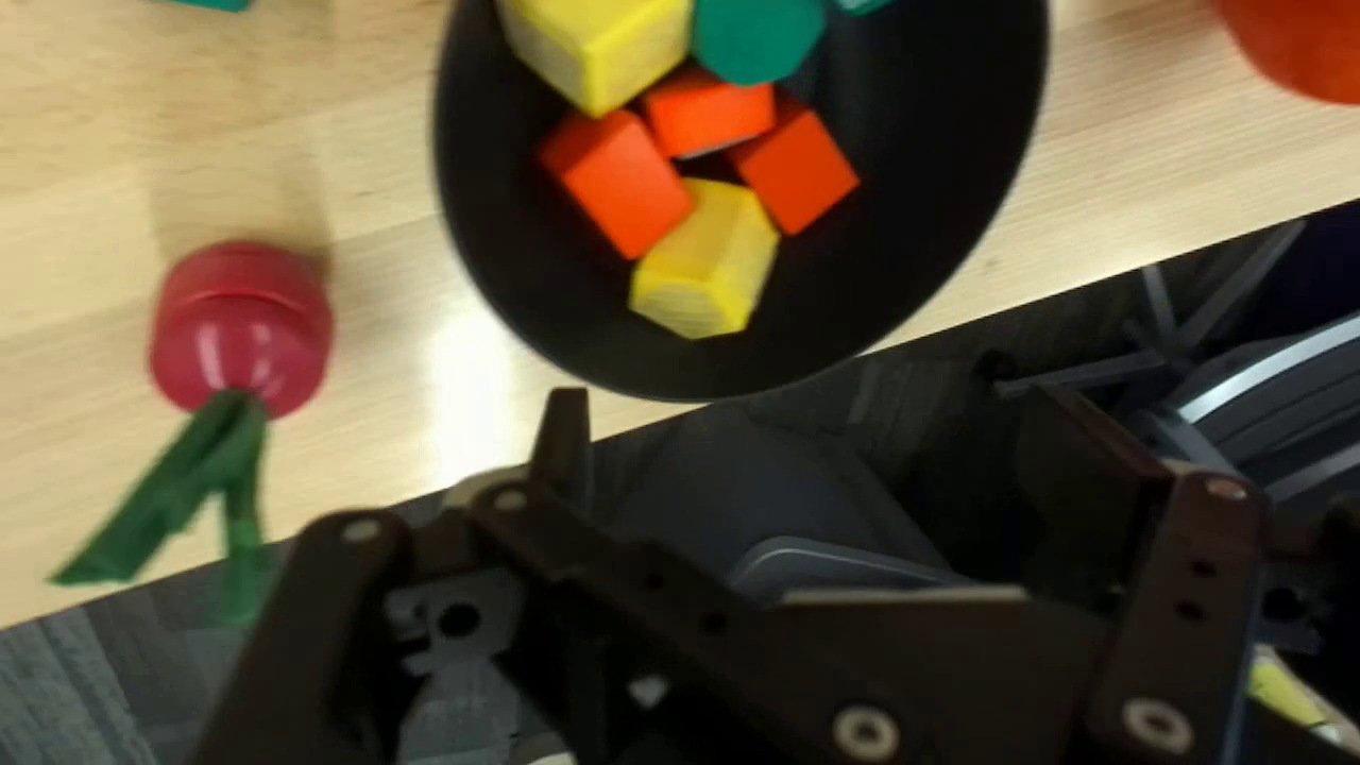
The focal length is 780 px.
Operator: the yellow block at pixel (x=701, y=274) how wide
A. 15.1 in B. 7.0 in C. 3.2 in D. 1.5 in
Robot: D. 1.5 in
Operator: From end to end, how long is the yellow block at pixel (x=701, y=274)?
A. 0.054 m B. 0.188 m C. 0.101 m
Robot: A. 0.054 m
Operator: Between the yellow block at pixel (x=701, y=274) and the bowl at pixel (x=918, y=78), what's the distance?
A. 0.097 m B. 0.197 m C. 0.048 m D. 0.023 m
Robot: A. 0.097 m
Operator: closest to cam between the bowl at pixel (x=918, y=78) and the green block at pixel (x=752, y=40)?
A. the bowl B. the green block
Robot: B. the green block
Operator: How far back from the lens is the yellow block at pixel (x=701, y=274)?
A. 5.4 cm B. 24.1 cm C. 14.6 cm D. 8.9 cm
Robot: B. 24.1 cm
